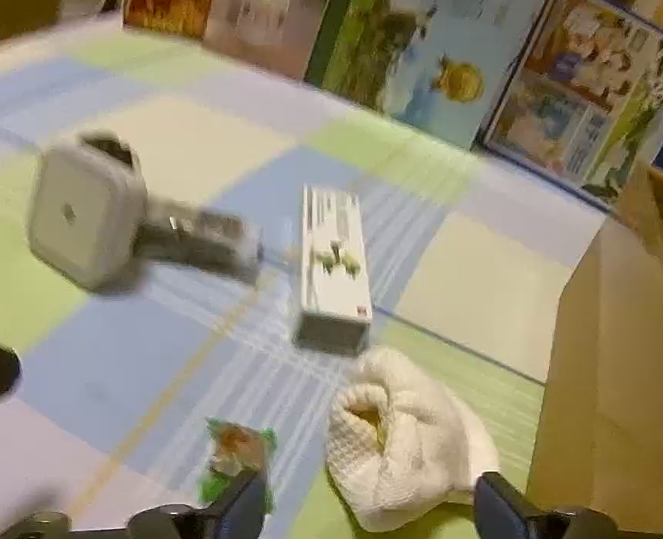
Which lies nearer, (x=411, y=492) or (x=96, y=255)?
(x=411, y=492)

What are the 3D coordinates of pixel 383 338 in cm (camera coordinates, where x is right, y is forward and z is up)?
(3.0, 32.9, -3.9)

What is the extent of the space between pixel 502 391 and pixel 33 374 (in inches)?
9.86

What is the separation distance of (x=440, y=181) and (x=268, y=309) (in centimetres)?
27.3

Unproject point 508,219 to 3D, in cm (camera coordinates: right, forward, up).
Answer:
(16.2, 51.8, 4.9)

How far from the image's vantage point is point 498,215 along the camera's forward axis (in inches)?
20.24

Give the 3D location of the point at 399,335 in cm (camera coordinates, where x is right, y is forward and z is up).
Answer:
(4.0, 33.5, -3.8)

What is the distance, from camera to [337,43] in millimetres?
603

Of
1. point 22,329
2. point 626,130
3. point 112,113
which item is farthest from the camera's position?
point 626,130

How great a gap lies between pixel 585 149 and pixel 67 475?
23.52 inches

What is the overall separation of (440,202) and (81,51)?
41.5cm

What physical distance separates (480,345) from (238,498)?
26.8 centimetres

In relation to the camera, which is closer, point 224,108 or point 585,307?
point 585,307

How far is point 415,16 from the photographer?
56.3cm

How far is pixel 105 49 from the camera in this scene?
0.578 metres

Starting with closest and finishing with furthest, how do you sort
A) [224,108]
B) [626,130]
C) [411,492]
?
[411,492] → [224,108] → [626,130]

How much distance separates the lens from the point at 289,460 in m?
0.241

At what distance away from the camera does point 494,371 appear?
33.3 cm

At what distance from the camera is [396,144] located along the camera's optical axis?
0.574m

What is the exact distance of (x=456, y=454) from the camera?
0.720 feet

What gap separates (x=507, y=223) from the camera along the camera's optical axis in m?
0.508

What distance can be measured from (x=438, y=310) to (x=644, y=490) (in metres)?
0.230

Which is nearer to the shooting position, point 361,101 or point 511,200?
point 511,200
